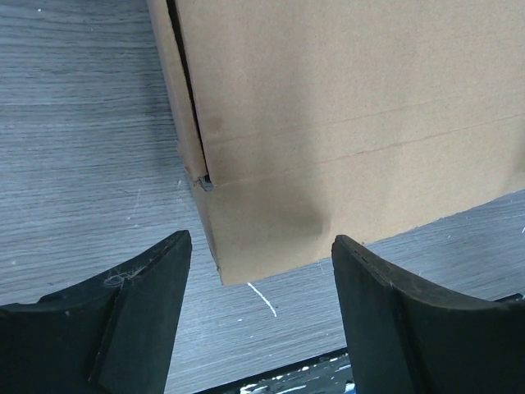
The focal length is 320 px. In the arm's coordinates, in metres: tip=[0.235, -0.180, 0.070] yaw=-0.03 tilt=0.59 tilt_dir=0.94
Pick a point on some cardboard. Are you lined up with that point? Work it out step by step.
Cardboard: at (365, 121)
Spot straight below the gripper: (258, 235)
Error right in the image ≈ 0.041 m
Error up in the image ≈ 0.053 m
Image right, in the arm's axes = (cos(yaw), sin(yaw)) = (cos(-0.03), sin(-0.03)) = (1.000, -0.030)
Image up, in the arm's axes = (-sin(yaw), cos(yaw)) = (0.030, 1.000)
Move = error right × image right + error up × image up = 0.041 × (1.000, -0.030) + 0.053 × (0.030, 1.000) = (0.043, 0.052) m
New position = tip + move = (0.235, -0.180) + (0.043, 0.052) = (0.278, -0.128) m
Distance to move = √(0.043² + 0.052²) = 0.067 m
Lined up (within 0.02 m)? 0.067 ≥ 0.02, so no
